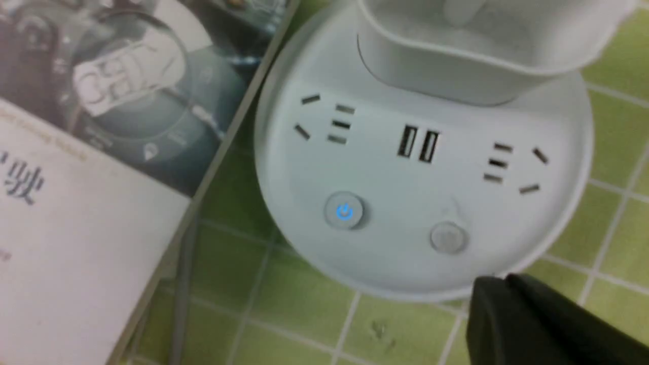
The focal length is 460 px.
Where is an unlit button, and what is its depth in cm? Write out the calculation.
Location: (448, 237)
Endpoints: (431, 229), (464, 248)
Apparent size = sqrt((464 - 431)**2 + (248 - 229)**2) = 38 px
Real size ~ 1.6 cm
Distance = focal length * real size / apparent size = 460 * 1.6 / 38 = 19.4 cm
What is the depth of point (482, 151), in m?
0.187
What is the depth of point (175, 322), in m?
0.235
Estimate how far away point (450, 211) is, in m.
0.189
